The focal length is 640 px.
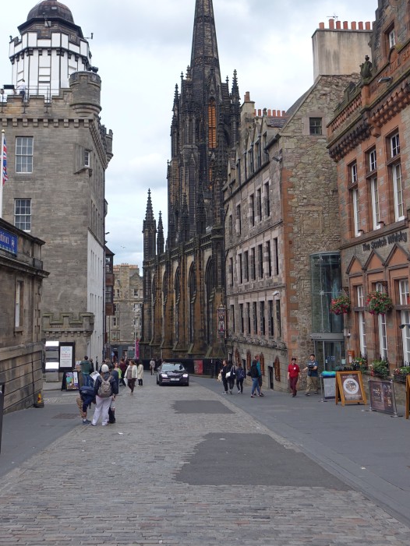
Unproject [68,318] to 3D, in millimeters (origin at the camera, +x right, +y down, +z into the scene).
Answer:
(-7264, 2444, 34193)

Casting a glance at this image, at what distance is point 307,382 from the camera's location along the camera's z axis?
91.2ft

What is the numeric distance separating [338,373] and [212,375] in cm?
3610

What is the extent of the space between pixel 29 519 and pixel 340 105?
2020 cm

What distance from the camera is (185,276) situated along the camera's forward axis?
2871 inches

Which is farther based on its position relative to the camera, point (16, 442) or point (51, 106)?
point (51, 106)

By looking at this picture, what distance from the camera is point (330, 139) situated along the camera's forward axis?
24.7m

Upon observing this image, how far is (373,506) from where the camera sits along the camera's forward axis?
319 inches

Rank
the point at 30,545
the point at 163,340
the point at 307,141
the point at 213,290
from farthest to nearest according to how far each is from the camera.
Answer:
the point at 163,340, the point at 213,290, the point at 307,141, the point at 30,545

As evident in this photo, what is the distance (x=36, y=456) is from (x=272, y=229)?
21098 mm

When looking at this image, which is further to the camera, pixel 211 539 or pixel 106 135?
pixel 106 135

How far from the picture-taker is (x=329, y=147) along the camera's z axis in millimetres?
24980

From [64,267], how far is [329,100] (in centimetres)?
1630

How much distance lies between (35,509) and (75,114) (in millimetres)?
30449

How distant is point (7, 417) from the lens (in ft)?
57.8

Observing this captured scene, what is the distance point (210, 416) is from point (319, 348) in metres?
10.8

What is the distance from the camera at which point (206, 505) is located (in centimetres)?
798

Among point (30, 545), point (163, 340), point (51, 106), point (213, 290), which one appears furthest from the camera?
point (163, 340)

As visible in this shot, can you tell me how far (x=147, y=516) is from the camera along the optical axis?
7486 mm

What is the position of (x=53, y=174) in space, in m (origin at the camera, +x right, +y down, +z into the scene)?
(-8.44, -5.46, 35.10)

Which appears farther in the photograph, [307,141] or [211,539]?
[307,141]

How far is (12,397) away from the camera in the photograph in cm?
1944

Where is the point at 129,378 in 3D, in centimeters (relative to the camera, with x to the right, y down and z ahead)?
(-356, 489, 3020)
